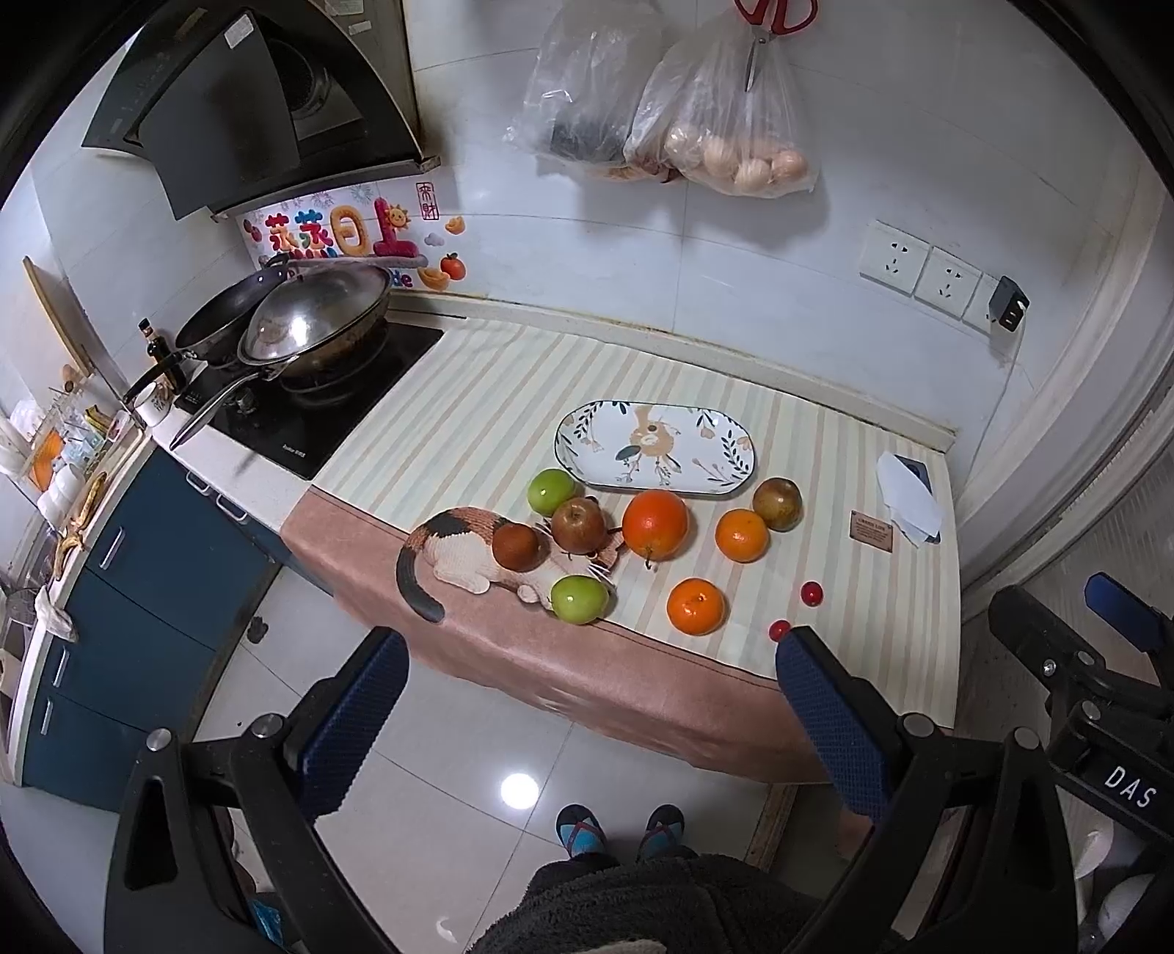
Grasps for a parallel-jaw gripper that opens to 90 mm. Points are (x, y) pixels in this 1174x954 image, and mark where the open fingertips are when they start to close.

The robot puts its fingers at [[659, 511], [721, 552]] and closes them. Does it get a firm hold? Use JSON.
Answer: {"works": false, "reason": "finger_hits_object"}

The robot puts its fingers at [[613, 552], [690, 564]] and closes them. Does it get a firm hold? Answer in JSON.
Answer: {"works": false, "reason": "slips"}

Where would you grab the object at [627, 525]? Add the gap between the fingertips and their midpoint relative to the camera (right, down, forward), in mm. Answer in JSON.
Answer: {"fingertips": [[617, 521], [693, 536]], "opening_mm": 90, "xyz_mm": [75, 36, 519]}

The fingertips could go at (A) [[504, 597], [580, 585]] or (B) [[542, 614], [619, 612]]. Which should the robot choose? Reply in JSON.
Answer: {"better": "B", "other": "finger_hits_object"}

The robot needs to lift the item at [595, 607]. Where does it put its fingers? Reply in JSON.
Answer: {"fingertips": [[544, 605], [617, 602]]}

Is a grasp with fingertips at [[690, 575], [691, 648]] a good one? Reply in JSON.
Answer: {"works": true}

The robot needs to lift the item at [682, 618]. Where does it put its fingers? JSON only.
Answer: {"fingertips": [[661, 594], [726, 627]]}

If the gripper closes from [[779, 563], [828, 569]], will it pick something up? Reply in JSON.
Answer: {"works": false, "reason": "misses"}

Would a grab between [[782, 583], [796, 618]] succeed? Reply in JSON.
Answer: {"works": false, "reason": "misses"}

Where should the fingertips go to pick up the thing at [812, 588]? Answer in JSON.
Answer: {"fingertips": [[795, 582], [823, 611]]}

